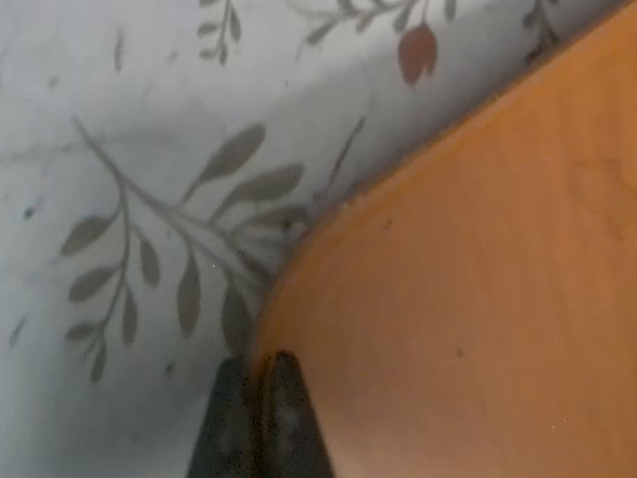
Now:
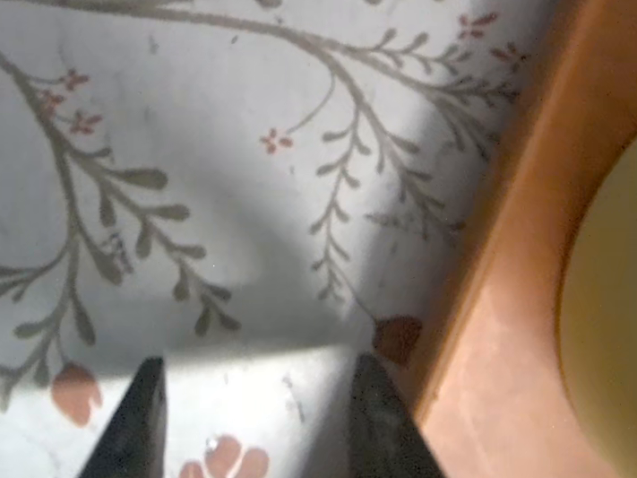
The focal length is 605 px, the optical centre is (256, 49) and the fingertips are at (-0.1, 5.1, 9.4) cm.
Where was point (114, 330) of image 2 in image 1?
[468, 19]
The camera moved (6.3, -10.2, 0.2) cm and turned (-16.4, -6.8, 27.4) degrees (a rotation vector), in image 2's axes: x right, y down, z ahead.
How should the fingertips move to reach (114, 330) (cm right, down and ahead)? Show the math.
Match in image 1: (468, 19)
Lens distortion: small
Without the rotation = (468, 19) rotated by (16.4, 6.8, -27.4) degrees = (484, -291)
Parallax in y = -291 − 330 = -621 px
Pixels from centre = -291 − 49 = -340 px
Depth = (focal length × move down − pixels from centre × move ahead) ÷ parallax = (605 × (-10.2) − (-340) × 0.2) ÷ (-621) = (-6171 − (-68)) ÷ (-621) = -6103 ÷ (-621) = 9.8 cm
Right of the camera ≈ -2.3 cm
Down from the camera ≈ 4.3 cm
Offset = (right, down, depth) − fingertips = (-2.3, 4.3, 9.8) − (-0.1, 5.1, 9.4) = (-2.2, -0.8, 0.4) cm
Between the fingers? maybe
